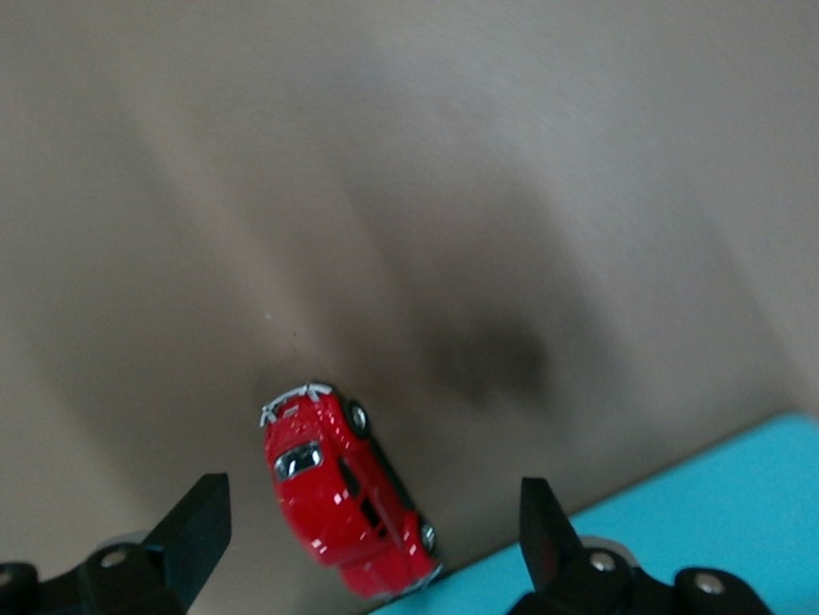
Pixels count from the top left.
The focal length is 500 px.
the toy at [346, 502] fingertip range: 4.6 centimeters.
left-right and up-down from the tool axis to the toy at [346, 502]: Left 1.6 centimeters, down 2.4 centimeters.
